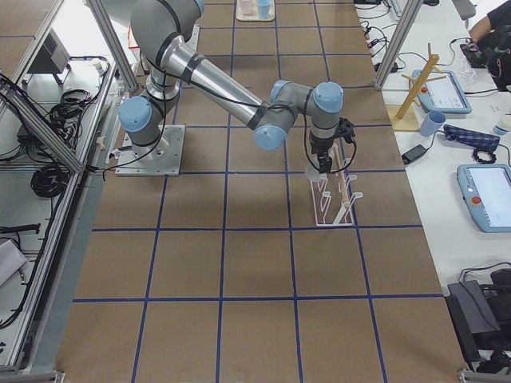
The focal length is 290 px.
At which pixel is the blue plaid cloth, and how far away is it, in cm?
(471, 139), 130.5 cm
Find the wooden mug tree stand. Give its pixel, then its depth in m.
(405, 116), 1.400 m
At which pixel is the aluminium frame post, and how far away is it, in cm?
(401, 37), 116.9 cm
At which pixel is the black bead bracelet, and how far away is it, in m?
(475, 152), 1.307 m
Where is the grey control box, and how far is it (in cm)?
(52, 57), 219.3 cm
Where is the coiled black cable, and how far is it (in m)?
(50, 180), 1.946 m
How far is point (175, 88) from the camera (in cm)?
106.9
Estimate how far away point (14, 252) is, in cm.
163.4
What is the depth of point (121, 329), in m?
0.90
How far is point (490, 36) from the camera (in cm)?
181.4
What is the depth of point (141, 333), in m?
0.90
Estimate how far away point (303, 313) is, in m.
0.92
